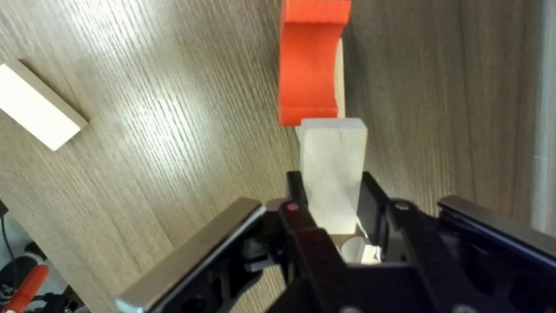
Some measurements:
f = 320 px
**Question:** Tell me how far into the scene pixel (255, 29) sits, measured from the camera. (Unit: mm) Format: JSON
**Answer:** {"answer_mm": 225}

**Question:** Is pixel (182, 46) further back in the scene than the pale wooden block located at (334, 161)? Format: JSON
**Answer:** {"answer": true}

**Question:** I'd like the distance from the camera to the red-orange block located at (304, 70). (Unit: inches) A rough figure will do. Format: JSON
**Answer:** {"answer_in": 7}

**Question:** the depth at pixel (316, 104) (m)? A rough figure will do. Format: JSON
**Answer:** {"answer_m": 0.18}

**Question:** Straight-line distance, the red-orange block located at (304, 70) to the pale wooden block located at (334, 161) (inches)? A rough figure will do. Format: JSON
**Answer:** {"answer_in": 2}

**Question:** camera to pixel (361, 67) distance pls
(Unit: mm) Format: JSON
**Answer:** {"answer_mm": 244}

